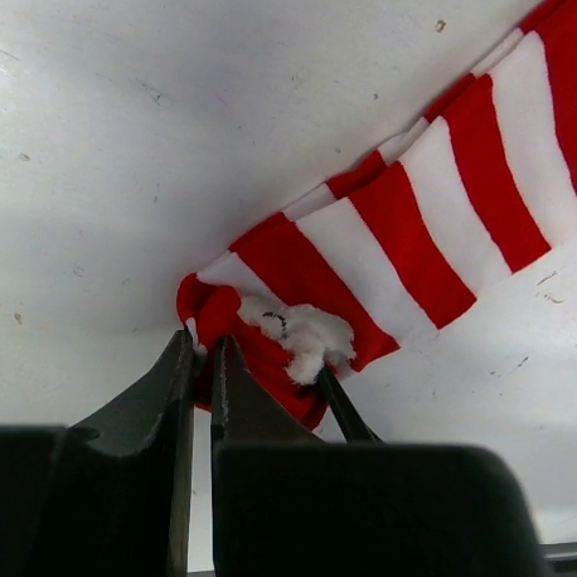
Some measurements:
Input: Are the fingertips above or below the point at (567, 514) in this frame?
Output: above
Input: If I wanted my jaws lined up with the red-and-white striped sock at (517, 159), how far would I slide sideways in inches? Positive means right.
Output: 3.7
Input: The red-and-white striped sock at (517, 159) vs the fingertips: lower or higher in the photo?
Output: higher
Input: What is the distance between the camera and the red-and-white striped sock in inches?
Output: 5.9
